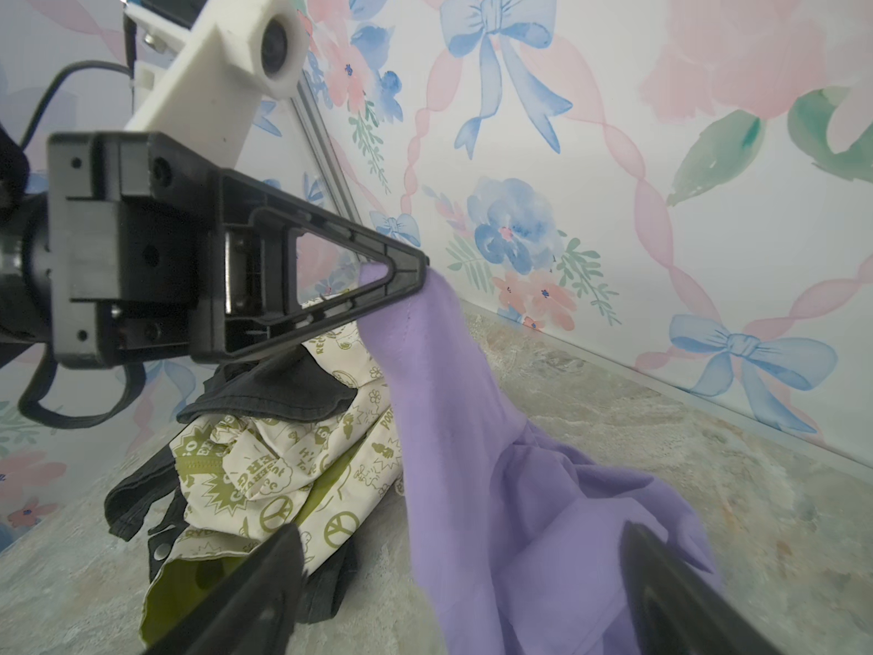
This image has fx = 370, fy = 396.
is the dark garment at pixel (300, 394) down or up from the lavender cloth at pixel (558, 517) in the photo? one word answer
up
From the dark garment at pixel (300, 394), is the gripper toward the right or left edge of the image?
right
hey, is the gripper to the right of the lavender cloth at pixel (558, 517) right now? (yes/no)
no
